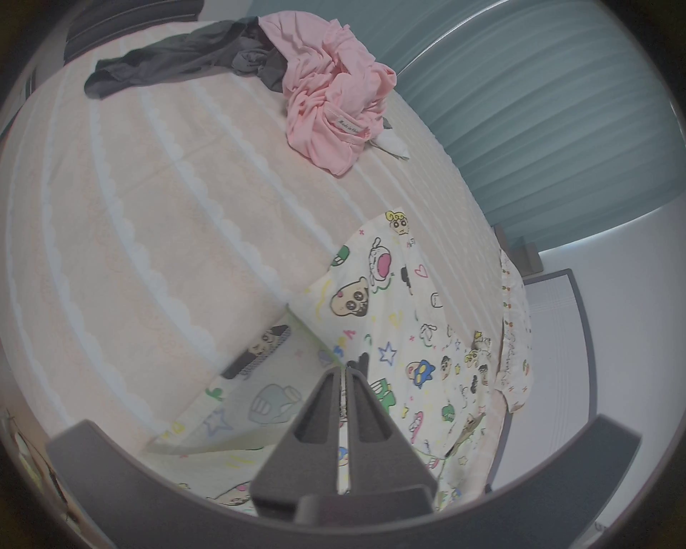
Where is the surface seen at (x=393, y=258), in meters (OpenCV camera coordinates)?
(0.069, -0.021, 0.245)

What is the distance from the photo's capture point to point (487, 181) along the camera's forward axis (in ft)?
3.278

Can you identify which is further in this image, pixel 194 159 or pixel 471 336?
pixel 471 336

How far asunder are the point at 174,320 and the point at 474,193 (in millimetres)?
1609

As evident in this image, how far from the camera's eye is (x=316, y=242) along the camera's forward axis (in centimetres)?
20.0

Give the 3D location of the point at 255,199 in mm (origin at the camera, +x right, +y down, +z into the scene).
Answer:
(-89, -76, 172)

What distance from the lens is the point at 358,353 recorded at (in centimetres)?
18.6

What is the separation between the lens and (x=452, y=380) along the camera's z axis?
0.287m

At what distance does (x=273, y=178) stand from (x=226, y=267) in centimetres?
11.5

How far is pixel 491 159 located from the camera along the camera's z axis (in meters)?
0.882

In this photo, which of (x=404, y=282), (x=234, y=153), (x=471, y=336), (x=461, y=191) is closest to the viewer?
(x=234, y=153)

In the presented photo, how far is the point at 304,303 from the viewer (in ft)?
0.551

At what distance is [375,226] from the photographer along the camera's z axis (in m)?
0.247

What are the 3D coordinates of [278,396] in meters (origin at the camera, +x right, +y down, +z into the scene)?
(-0.054, 0.101, 0.133)

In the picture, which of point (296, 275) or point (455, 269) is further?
point (455, 269)

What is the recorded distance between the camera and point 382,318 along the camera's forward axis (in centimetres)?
21.6

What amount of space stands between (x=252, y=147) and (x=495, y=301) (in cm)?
84.8

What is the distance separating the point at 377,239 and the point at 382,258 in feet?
0.088

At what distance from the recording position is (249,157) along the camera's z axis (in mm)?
178

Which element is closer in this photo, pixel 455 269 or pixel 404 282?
pixel 404 282

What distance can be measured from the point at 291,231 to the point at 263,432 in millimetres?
186

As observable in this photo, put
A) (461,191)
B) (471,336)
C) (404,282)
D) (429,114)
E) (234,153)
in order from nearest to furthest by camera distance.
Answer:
(234,153) → (404,282) → (471,336) → (461,191) → (429,114)

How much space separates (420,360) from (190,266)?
0.287m
